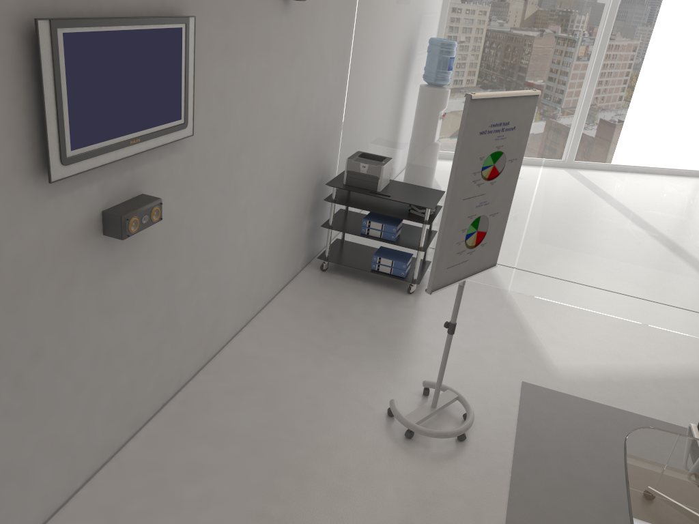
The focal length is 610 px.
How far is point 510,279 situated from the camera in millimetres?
5784

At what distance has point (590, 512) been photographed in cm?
337

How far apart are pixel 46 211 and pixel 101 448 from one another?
142cm

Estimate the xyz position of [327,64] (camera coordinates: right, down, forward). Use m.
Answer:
(-0.18, -1.63, 5.00)

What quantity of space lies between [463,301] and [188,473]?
3033 millimetres

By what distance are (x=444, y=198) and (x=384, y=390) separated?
2.24 metres

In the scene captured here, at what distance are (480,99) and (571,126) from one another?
2581 mm

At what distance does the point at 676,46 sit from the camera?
15.3 ft

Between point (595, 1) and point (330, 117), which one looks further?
point (330, 117)

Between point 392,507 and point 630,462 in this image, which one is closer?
point 630,462

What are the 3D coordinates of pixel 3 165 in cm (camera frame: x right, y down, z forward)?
(-123, -34, 215)

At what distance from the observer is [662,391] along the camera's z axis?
4.56 metres

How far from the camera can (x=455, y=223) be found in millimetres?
3166

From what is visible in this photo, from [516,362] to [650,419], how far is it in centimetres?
98

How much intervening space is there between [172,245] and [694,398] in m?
3.92

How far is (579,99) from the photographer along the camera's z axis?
16.5 ft

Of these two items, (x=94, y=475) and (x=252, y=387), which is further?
(x=252, y=387)

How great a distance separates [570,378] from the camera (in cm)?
458

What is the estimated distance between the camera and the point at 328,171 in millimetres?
5734

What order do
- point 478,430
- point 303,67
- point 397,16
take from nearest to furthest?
point 478,430
point 303,67
point 397,16

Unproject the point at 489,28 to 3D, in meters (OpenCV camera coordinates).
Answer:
(1.17, -1.94, 5.04)

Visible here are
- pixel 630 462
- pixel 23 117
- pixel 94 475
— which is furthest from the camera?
pixel 94 475

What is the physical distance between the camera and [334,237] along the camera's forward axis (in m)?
6.22
